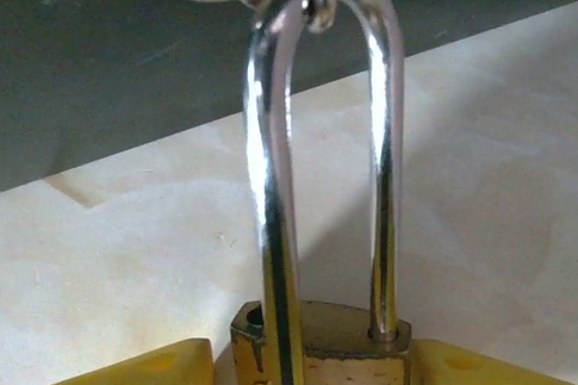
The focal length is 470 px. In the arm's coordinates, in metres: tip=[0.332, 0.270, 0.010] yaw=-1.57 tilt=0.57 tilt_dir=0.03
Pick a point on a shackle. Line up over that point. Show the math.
Shackle: at (281, 17)
Where the gripper would land: (310, 363)
Offset right in the image ≈ -0.002 m
Offset up in the image ≈ 0.046 m
Image right, in the arm's axes = (cos(yaw), sin(yaw)) = (cos(-1.57), sin(-1.57)) = (0.001, -1.000)
Image up, in the arm's axes = (-sin(yaw), cos(yaw)) = (1.000, 0.001)
Move = offset right * image right + offset up * image up = -0.002 * (0.001, -1.000) + 0.046 * (1.000, 0.001) = (0.046, 0.002) m
Target = tip + move = (0.332, 0.270) + (0.046, 0.002) = (0.378, 0.272) m
Length of the move = sqrt(0.046^2 + 0.002^2) = 0.046 m
Lined up already (within 0.02 m)? 0.046 >= 0.02, so no
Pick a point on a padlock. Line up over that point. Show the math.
Padlock: at (322, 366)
Where the gripper would land: (310, 363)
Offset right in the image ≈ 0.002 m
Offset up in the image ≈ 0.005 m
Image right, in the arm's axes = (cos(yaw), sin(yaw)) = (cos(-1.57), sin(-1.57)) = (0.001, -1.000)
Image up, in the arm's axes = (-sin(yaw), cos(yaw)) = (1.000, 0.001)
Move = offset right * image right + offset up * image up = 0.002 * (0.001, -1.000) + 0.005 * (1.000, 0.001) = (0.005, -0.002) m
Target = tip + move = (0.332, 0.270) + (0.005, -0.002) = (0.337, 0.268) m
Length of the move = sqrt(0.005^2 + (-0.002)^2) = 0.005 m
Lined up already (within 0.02 m)? 0.005 < 0.02, so yes
